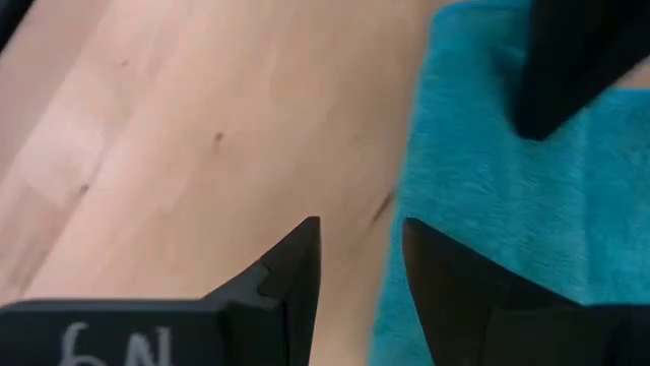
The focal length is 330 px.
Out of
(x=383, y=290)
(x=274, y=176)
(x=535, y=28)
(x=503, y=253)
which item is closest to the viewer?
(x=535, y=28)

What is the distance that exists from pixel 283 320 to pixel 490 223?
0.088m

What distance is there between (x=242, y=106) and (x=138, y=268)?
0.313 feet

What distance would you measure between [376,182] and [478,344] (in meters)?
0.102

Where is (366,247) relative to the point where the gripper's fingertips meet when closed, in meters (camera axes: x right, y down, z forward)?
(0.008, 0.011, 0.044)

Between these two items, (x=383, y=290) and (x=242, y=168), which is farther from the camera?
(x=242, y=168)

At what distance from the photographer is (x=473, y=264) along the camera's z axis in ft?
0.236

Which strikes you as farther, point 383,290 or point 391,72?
point 391,72

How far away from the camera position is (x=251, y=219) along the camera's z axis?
16.0 cm

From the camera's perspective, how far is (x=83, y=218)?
0.167 metres

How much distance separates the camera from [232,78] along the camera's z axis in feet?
0.561

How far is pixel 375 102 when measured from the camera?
16.3 cm

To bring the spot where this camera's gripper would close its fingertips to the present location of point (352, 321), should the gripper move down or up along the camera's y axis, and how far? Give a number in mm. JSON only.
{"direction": "down", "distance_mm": 44}

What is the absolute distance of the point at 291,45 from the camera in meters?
0.171

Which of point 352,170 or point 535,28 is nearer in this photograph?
point 535,28

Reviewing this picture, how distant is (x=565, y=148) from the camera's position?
131 mm

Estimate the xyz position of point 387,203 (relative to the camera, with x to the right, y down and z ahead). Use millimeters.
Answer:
(29, 9, 155)

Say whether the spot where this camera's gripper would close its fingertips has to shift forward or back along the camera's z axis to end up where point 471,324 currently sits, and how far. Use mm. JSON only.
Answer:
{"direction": "back", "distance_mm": 47}

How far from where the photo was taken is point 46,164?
17.3cm

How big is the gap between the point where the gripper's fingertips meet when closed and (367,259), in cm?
4.7

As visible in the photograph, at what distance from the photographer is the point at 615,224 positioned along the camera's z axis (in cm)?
13.1

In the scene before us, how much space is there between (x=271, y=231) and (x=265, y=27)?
4.19 inches

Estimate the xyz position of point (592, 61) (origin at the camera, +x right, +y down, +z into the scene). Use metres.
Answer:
(0.078, -0.036, 0.095)

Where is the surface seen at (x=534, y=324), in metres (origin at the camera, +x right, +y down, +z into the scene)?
(0.029, 0.020, 0.046)

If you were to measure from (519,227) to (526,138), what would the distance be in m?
0.034

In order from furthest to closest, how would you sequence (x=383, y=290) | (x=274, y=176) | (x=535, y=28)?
(x=274, y=176)
(x=383, y=290)
(x=535, y=28)
